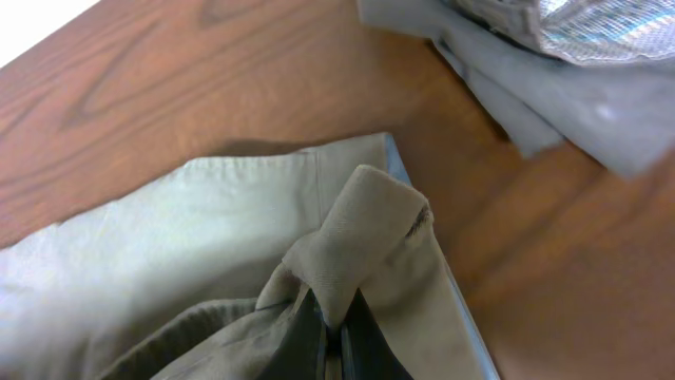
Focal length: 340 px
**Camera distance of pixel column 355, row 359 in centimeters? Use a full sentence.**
From the lens, pixel column 355, row 359 is about 5.8 cm away.

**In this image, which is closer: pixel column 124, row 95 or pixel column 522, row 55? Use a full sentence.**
Weighing pixel column 124, row 95 against pixel column 522, row 55 for camera distance, the nearer is pixel column 522, row 55.

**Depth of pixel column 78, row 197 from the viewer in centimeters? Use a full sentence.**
The distance between the camera and pixel column 78, row 197 comes out to 25.0 cm.

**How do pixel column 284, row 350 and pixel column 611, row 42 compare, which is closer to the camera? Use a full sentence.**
In the depth comparison of pixel column 284, row 350 and pixel column 611, row 42, the closer one is pixel column 284, row 350.

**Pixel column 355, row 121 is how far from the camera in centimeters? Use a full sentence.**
The z-distance from the camera to pixel column 355, row 121 is 20.4 cm.

